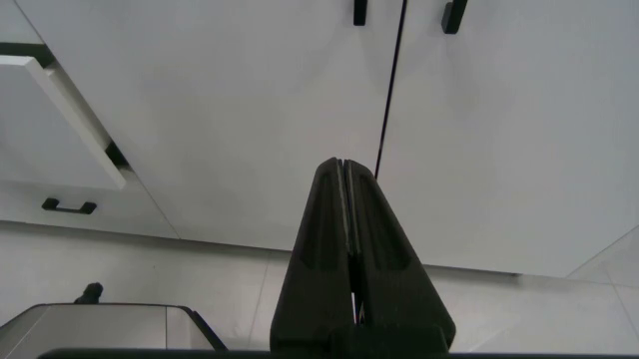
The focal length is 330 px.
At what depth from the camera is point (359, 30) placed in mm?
300

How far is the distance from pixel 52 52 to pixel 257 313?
1.731 feet

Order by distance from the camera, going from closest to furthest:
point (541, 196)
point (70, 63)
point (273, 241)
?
point (70, 63), point (541, 196), point (273, 241)

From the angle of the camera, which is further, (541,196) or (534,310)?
(534,310)

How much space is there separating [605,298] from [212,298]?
801 millimetres

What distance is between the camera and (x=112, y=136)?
0.444m

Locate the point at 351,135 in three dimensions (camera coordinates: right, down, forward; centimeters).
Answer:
(4.0, -5.5, 40.1)

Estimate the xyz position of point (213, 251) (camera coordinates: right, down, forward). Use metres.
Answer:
(-0.239, 0.162, 0.728)

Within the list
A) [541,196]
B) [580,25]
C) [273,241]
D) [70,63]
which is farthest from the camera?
[273,241]

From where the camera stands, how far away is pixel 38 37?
33.6 centimetres

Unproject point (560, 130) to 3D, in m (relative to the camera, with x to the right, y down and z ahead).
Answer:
(0.274, -0.057, 0.366)

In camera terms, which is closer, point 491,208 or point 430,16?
point 430,16

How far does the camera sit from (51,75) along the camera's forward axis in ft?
1.229

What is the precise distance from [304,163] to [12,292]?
714mm

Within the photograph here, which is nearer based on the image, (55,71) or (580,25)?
(580,25)

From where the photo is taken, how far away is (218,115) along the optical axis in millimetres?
396

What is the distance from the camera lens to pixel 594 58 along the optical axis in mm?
300

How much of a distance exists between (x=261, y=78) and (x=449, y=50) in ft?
0.631

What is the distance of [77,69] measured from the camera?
36.3 centimetres

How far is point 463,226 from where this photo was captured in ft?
1.751

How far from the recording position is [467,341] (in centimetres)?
61.0

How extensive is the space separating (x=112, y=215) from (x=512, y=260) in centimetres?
75.7

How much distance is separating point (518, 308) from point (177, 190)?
0.684 metres
